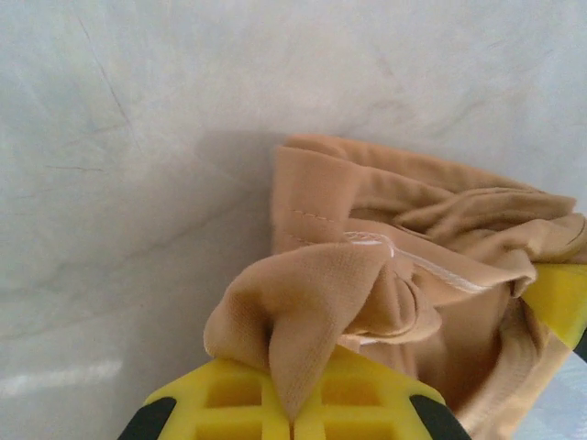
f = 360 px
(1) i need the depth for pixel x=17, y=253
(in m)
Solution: Maybe 0.096m.
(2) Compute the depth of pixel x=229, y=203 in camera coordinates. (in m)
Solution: It's about 0.123m away.
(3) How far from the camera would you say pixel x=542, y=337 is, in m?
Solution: Roughly 0.162m from the viewpoint.
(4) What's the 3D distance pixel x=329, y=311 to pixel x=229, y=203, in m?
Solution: It comes to 0.067m.
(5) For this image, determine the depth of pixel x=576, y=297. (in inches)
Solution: Maybe 5.8in.
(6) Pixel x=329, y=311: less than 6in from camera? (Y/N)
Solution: Y.
